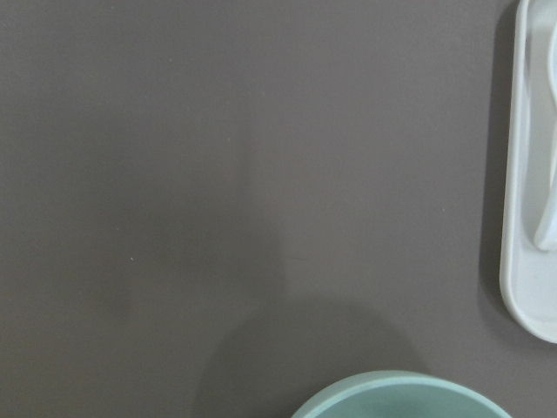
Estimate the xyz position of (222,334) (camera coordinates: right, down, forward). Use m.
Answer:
(-0.031, 0.068, 0.223)

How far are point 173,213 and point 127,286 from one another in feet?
0.153

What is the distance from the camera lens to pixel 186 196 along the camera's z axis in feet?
0.743

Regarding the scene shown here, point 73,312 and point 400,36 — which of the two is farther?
point 400,36

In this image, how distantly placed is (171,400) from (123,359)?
3.4 centimetres

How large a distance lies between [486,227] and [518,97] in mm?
78

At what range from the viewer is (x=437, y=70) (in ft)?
0.785

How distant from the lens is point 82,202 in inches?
8.77

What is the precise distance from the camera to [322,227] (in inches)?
9.05

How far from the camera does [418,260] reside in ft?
0.760

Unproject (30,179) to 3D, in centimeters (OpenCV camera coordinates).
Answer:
(-13.6, -1.7, 22.2)

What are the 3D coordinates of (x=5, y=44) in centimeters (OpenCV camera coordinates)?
(-15.4, -9.4, 22.6)

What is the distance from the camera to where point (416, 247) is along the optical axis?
9.14 inches

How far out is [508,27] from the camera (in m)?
0.244

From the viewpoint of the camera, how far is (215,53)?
0.763 feet

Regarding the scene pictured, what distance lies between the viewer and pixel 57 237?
221 millimetres

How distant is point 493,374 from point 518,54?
0.611ft

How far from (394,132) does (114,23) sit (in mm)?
172

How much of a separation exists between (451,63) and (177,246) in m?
0.192
